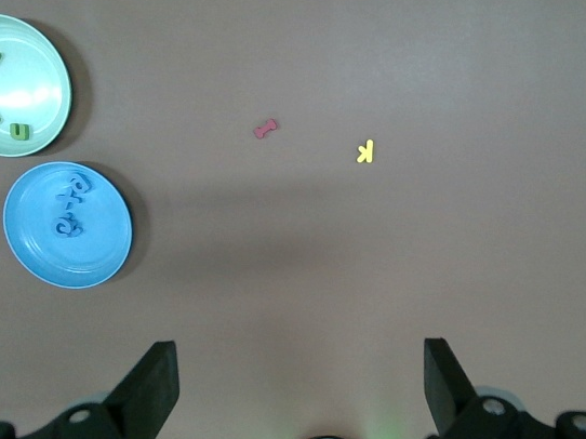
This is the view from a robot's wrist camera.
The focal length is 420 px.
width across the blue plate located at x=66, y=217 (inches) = 8
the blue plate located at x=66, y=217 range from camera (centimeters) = 64
